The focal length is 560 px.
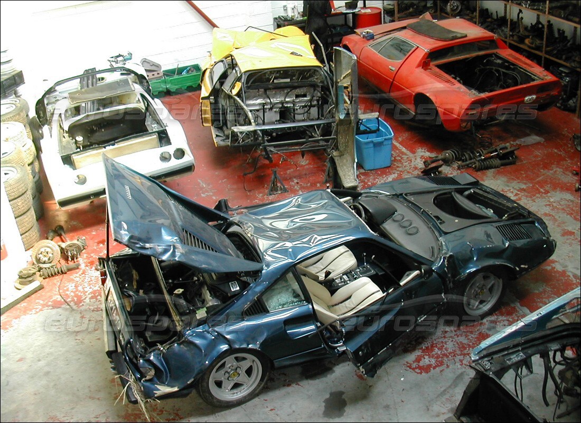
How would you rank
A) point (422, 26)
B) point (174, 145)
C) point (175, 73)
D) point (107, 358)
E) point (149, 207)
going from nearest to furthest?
point (149, 207) → point (107, 358) → point (174, 145) → point (422, 26) → point (175, 73)

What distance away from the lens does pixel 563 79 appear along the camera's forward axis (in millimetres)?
7820

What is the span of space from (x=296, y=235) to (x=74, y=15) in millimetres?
6065

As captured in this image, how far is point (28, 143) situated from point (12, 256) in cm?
281

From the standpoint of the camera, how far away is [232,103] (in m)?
6.94

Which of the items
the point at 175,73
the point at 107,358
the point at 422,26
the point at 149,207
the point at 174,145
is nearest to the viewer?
the point at 149,207

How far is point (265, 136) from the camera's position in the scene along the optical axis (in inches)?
271

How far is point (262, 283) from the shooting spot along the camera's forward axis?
3.72 meters

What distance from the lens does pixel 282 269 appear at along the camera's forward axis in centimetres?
374

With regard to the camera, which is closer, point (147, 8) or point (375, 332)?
point (375, 332)

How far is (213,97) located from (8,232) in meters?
3.90

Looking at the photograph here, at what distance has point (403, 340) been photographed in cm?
409

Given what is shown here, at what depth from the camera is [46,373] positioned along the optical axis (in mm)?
4148

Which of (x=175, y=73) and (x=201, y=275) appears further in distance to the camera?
(x=175, y=73)

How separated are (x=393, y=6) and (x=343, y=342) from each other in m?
8.66

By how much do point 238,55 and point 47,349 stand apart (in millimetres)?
4221

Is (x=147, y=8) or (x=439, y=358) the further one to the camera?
(x=147, y=8)

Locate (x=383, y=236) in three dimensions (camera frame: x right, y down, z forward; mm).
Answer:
(761, 201, 4555)

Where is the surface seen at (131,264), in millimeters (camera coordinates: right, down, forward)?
(-1219, 408, 4281)

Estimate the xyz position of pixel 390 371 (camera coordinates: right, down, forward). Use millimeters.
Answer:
(753, 1212, 4215)

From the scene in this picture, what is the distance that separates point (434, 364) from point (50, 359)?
9.75ft

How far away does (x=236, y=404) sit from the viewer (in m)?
3.94

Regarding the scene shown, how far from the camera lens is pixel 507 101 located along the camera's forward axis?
22.0 feet
